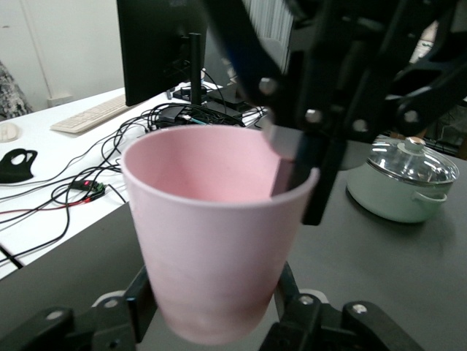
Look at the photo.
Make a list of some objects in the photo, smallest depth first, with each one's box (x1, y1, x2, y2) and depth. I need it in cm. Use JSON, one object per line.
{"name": "black plastic part", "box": [69, 180, 97, 191], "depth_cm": 75.1}
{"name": "black plastic part", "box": [0, 148, 38, 184], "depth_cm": 77.5}
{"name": "black monitor", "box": [117, 0, 207, 106], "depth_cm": 88.0}
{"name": "white computer mouse", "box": [0, 122, 20, 143], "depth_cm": 92.9}
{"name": "black plastic part", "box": [189, 33, 202, 105], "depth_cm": 93.5}
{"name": "white keyboard", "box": [50, 94, 134, 134], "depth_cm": 104.2}
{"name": "black plastic part", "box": [158, 105, 188, 124], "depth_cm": 104.3}

